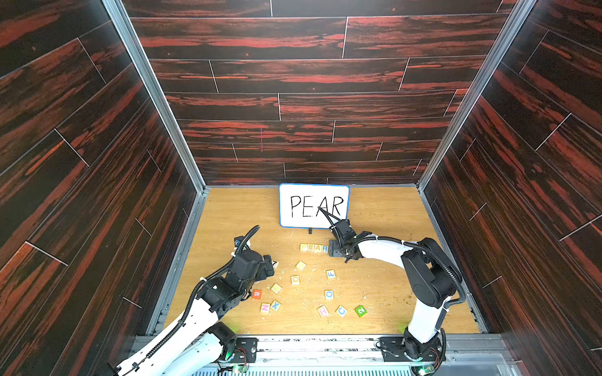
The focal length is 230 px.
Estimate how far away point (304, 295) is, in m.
0.87
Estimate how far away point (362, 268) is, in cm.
93.2
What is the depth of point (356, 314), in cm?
81.8
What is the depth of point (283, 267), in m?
0.94
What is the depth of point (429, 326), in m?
0.58
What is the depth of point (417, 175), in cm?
121.0
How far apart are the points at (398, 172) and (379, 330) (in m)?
0.77
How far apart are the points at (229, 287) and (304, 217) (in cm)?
51.8
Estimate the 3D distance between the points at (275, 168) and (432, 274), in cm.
83.6
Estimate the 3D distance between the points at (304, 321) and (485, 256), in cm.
68.6
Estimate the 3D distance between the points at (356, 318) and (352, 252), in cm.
28.6
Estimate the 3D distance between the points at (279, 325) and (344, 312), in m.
0.23
